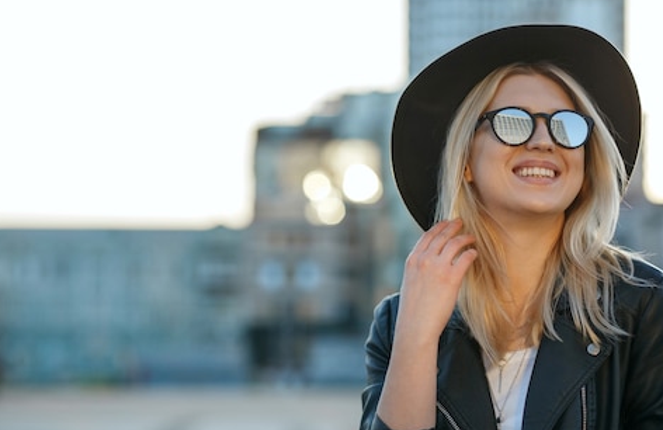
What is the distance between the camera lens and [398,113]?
2.50 m

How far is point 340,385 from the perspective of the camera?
46316 mm

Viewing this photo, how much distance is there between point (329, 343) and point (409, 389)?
45.4m

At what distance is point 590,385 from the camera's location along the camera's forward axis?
84.9 inches

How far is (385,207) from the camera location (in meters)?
64.4

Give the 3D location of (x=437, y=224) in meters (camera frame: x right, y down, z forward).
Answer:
(0.21, 0.02, 2.31)

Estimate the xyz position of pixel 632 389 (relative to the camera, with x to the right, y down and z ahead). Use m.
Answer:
(0.57, 0.33, 2.17)

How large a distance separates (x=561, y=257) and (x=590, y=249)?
0.23 ft

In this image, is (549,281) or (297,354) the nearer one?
(549,281)

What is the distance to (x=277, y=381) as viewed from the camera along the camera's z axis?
50146 millimetres

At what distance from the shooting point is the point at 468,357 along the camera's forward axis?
2267mm

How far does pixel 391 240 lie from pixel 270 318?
32.7 feet

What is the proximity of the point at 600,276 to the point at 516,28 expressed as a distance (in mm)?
521

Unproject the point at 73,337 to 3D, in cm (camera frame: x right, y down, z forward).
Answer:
(-1774, 846, 7931)

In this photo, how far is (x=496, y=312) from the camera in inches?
91.3

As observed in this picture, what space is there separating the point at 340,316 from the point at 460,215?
65983 mm

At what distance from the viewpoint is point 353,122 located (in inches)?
2945

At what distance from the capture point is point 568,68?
7.80ft

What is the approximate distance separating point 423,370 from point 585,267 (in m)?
0.39

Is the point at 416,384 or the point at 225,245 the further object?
the point at 225,245

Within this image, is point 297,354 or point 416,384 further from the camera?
point 297,354
